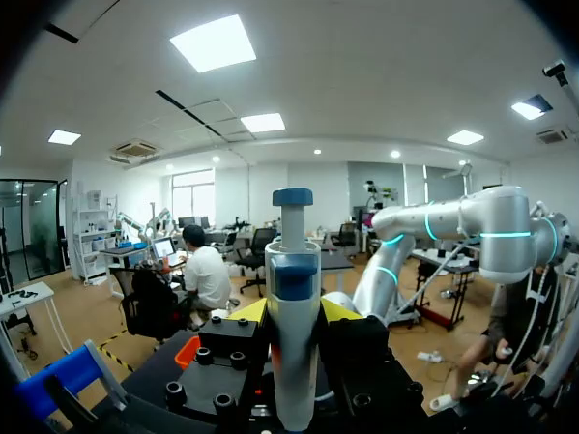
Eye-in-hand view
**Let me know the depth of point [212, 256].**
178.1 centimeters

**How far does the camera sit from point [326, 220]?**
521.9 centimeters

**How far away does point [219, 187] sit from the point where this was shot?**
540.6 centimeters

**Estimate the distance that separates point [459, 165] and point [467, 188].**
79.5 centimeters

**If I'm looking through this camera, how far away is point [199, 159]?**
428.8 centimeters

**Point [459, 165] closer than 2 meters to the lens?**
nope

